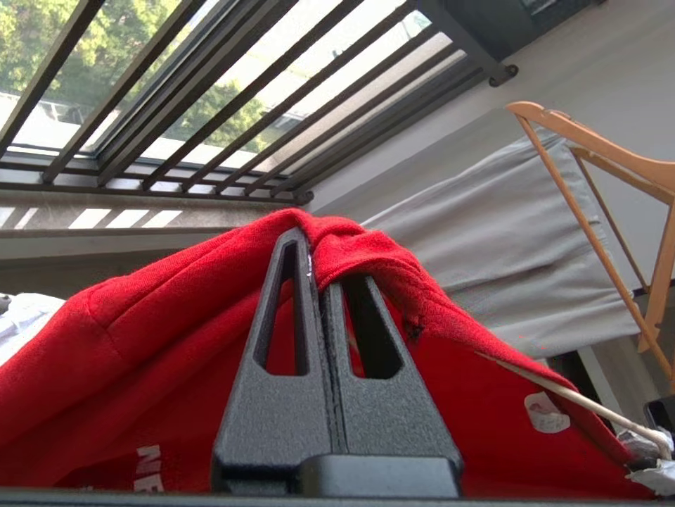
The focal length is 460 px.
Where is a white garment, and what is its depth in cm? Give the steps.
Location: (488, 227)
Edges: (445, 180), (546, 356)
Size in the image = √((546 - 445)² + (356 - 180)²) = 203 px
Physical size ≈ 36.9 cm
Depth = focal length · physical size / size in the image = 460 · 36.9 / 203 = 83.6 cm
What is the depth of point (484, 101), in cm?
126.0
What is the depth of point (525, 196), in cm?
81.1
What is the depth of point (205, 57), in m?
0.836
